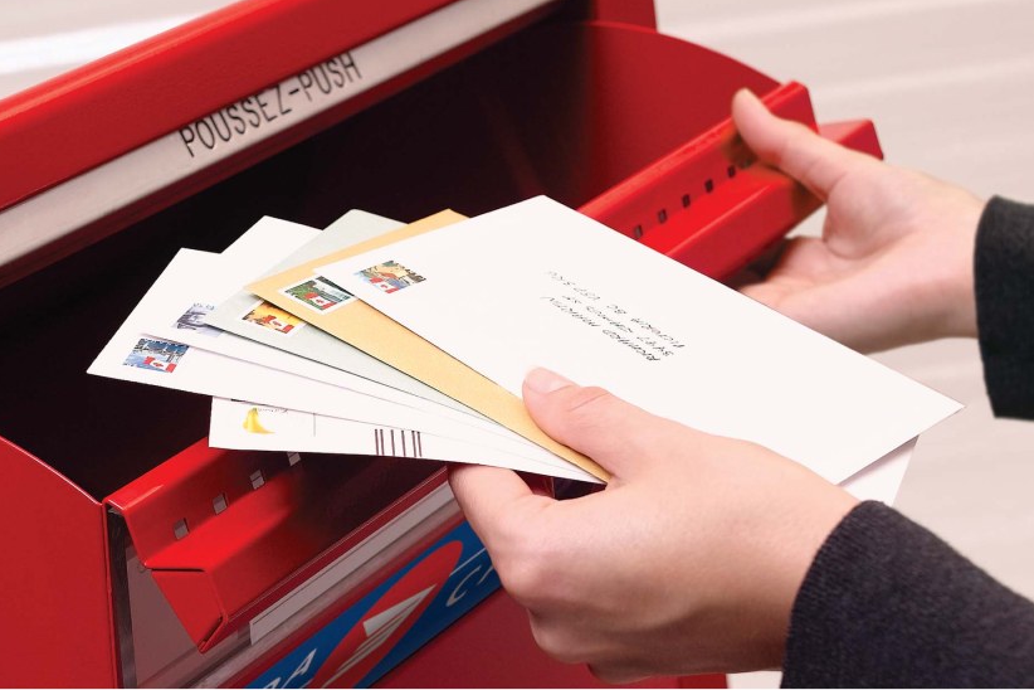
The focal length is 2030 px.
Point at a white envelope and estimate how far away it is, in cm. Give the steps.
Pixel: (638, 333)
Edge pixels: (318, 270), (932, 424)
Size in the image = sqrt((932 - 318)^2 + (424 - 270)^2) = 633 px
Physical size ≈ 27.2 cm
Distance = focal length * physical size / size in the image = 2030 * 27.2 / 633 = 87.2 cm
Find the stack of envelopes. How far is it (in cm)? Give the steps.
Pixel: (481, 333)
Edge pixels: (127, 319), (951, 403)
Size in the image = sqrt((951 - 127)^2 + (403 - 319)^2) = 828 px
Physical size ≈ 35.2 cm
Distance = focal length * physical size / size in the image = 2030 * 35.2 / 828 = 86.3 cm
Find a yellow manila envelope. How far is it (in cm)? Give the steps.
Pixel: (399, 339)
Edge pixels: (292, 267), (605, 474)
Size in the image = sqrt((605 - 292)^2 + (474 - 267)^2) = 375 px
Physical size ≈ 15.7 cm
Distance = focal length * physical size / size in the image = 2030 * 15.7 / 375 = 85.0 cm
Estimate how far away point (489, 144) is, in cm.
129.7
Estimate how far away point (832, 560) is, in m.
0.782
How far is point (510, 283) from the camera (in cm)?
90.5
